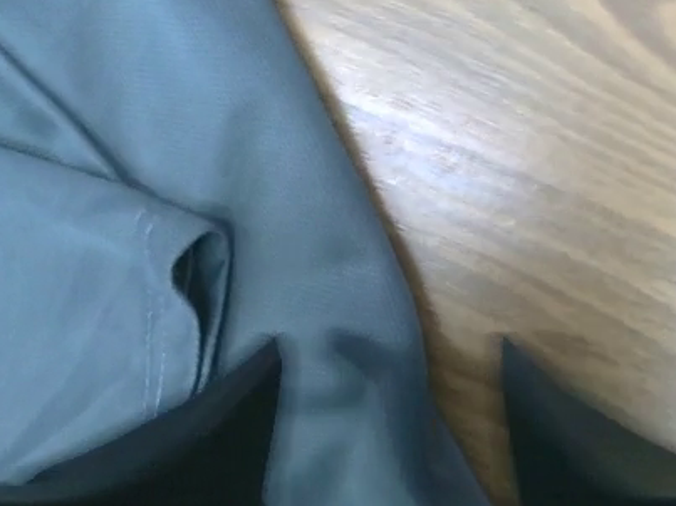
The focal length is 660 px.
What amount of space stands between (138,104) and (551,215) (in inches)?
4.55

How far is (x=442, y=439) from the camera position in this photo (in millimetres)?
159

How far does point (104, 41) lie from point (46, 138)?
1.37 inches

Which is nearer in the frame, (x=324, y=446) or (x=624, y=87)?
(x=624, y=87)

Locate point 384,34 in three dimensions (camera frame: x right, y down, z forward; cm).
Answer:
(1.1, -5.2, 15.7)

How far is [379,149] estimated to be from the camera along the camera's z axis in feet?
0.527

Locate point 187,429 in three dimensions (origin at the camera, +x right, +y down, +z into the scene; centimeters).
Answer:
(-2.1, 2.5, 9.4)

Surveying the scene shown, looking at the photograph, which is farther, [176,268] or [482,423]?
[176,268]

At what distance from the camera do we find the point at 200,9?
0.577 feet

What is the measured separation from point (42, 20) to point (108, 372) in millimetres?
104

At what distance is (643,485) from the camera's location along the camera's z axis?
0.062 meters

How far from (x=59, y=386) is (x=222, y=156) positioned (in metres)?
0.094

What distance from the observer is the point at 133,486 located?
0.071 m

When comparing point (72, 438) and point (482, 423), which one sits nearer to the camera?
point (482, 423)

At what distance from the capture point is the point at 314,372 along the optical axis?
0.172 m

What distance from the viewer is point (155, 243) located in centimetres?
18.7

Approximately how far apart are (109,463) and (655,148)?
4.66 inches

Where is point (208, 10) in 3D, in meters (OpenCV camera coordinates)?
(-0.033, -0.062, 0.175)

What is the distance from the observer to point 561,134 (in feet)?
0.466

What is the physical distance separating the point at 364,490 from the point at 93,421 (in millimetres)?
90

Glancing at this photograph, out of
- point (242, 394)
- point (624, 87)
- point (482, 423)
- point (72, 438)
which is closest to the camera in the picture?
point (242, 394)

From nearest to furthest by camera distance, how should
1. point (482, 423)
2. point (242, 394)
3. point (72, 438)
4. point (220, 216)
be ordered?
point (242, 394) → point (482, 423) → point (220, 216) → point (72, 438)

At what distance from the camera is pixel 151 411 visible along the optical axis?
0.642 feet
